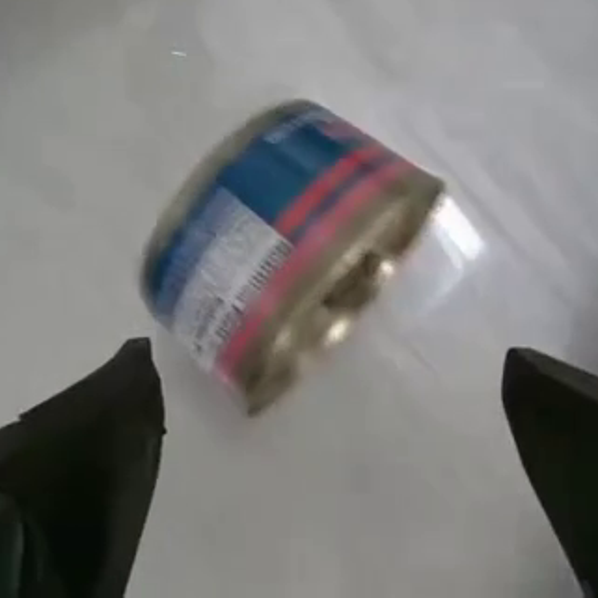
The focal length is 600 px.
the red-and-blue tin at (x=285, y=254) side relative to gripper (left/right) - Left
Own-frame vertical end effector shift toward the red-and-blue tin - Up
